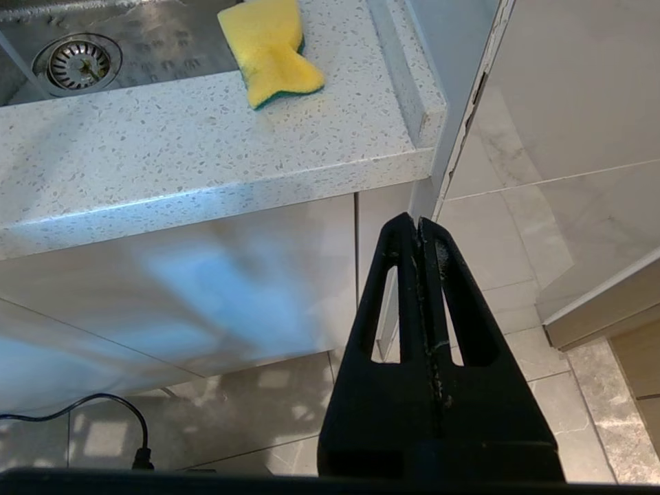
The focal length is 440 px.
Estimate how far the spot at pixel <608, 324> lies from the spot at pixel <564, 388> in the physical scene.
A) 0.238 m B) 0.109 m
A)
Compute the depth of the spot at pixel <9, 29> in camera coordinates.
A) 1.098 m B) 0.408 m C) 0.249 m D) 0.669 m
D)
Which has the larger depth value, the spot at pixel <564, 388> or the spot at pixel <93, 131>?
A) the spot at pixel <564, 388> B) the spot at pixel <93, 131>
A)
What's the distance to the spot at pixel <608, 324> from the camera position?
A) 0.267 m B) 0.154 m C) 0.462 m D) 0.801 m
D)
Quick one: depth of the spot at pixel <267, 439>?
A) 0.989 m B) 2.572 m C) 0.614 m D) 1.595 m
A)
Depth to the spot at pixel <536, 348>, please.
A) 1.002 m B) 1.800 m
A)
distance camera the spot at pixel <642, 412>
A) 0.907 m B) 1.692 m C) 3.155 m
A)
